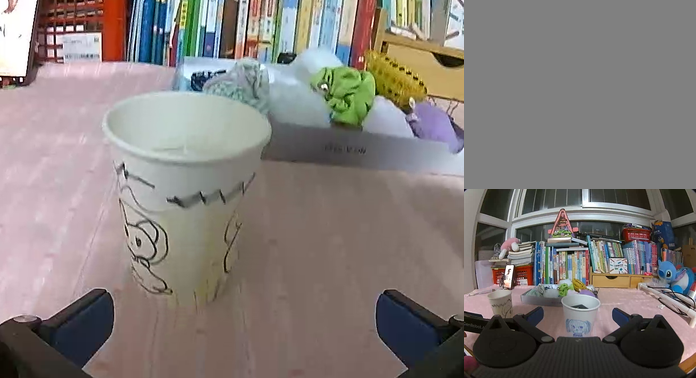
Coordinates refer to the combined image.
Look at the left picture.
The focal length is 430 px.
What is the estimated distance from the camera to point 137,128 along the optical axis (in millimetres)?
198

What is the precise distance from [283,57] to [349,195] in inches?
15.28

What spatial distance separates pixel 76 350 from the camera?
4.21 inches

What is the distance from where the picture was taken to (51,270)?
21.4 centimetres

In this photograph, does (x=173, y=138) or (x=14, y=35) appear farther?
(x=14, y=35)

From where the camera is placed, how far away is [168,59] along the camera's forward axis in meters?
0.59

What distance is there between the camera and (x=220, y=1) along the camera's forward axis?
1.891ft

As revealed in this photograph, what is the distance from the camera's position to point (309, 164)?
351 mm

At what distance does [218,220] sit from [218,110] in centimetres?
6.0

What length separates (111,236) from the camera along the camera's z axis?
246 millimetres

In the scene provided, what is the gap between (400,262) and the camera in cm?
24.9

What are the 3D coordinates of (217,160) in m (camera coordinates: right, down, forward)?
(-0.005, -0.011, 0.160)

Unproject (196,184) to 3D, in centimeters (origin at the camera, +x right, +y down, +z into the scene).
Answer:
(-1.4, -0.2, 16.4)

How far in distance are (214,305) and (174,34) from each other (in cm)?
46.5

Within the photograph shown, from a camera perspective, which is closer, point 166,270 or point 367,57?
point 166,270

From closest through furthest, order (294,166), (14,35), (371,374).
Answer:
(371,374)
(294,166)
(14,35)

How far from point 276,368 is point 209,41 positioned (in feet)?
1.72
